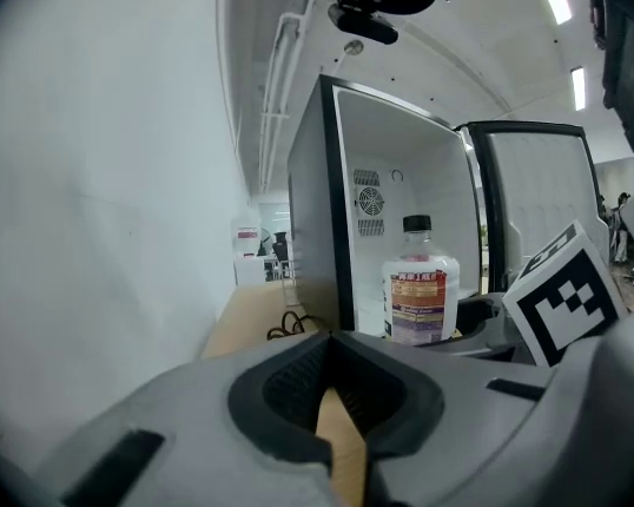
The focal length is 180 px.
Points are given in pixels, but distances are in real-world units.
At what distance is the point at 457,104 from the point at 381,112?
4384 millimetres

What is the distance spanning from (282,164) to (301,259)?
5060 mm

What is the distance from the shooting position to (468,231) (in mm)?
364

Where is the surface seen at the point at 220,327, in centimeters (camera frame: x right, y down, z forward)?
(-27.5, 21.2, 46.1)

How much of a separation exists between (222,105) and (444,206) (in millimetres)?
1636

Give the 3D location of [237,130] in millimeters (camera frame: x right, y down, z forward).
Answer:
(-1069, -1602, 1941)

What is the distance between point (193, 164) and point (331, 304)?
84.5 cm

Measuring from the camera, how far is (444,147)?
14.56 inches

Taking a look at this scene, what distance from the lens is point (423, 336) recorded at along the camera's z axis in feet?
0.486

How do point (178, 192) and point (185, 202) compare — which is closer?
point (178, 192)

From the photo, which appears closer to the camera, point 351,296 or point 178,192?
point 351,296

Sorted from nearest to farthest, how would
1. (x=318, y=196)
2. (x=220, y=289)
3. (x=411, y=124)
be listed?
(x=318, y=196)
(x=411, y=124)
(x=220, y=289)

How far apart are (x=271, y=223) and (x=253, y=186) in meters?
1.148

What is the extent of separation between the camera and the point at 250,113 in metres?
2.546

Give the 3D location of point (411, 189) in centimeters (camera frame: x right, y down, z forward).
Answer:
(31.4, -21.3, 52.0)

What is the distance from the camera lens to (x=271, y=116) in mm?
2045

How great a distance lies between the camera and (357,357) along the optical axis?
3.00 inches

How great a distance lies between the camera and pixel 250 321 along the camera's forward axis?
18.80 inches

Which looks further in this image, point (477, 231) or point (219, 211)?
point (219, 211)

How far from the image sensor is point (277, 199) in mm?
4898

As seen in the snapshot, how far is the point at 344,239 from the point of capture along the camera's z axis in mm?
234

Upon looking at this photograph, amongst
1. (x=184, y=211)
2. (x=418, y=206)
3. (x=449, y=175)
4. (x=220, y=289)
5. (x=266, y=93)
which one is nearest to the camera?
(x=449, y=175)

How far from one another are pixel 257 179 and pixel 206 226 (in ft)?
13.618
